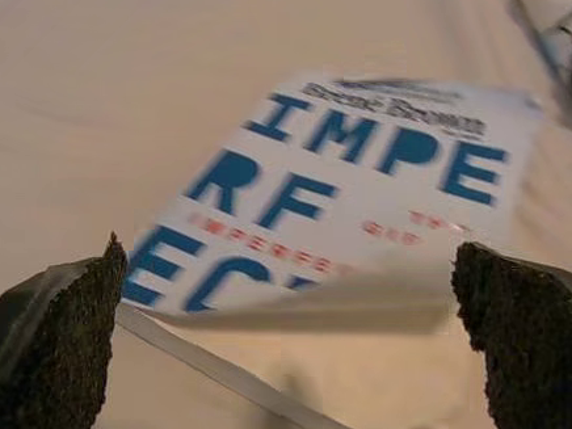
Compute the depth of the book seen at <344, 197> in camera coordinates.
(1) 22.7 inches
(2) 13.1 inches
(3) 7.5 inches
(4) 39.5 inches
(3)
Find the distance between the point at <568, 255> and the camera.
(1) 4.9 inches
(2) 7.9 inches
(2)
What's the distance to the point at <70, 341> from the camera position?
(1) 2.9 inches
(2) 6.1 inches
(1)
